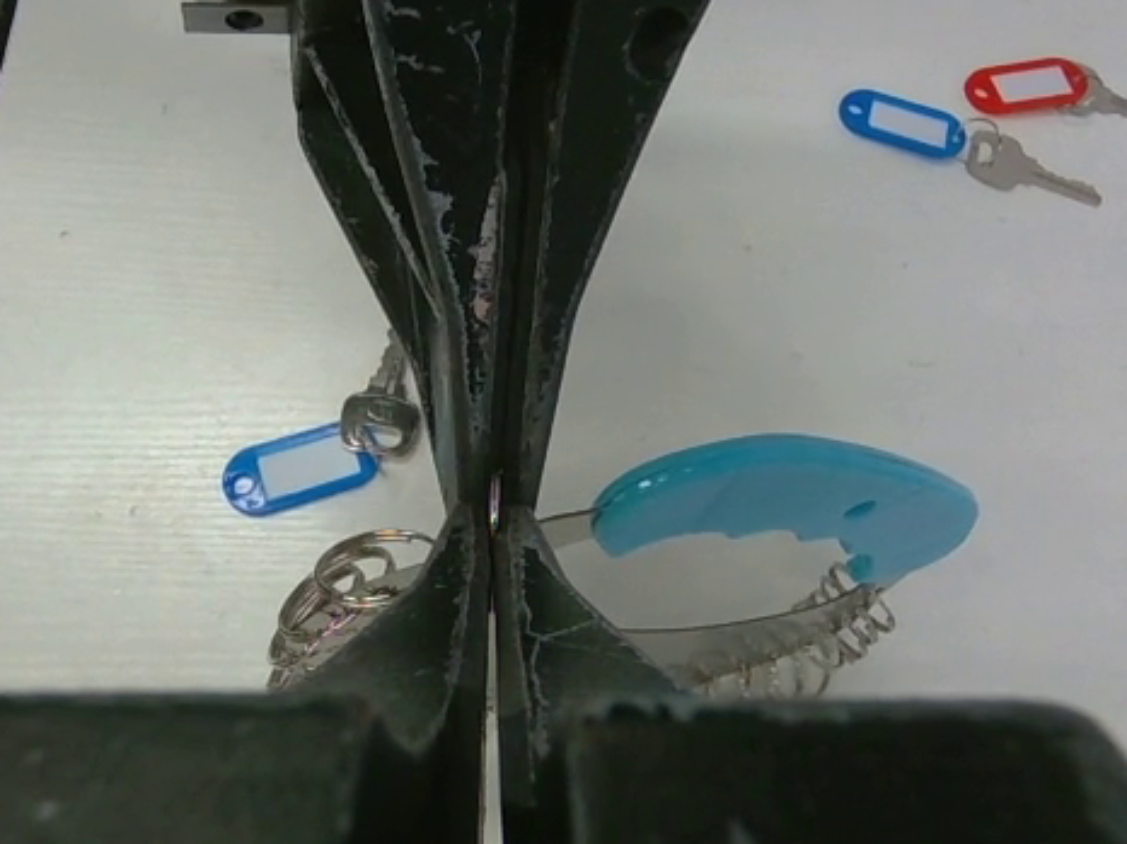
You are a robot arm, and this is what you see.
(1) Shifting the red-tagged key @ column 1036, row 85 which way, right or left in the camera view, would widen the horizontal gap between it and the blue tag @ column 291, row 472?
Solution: right
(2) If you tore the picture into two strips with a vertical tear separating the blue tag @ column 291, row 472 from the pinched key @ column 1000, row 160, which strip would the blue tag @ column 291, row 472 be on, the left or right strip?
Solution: left
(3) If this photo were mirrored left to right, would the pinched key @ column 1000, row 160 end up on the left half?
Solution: yes
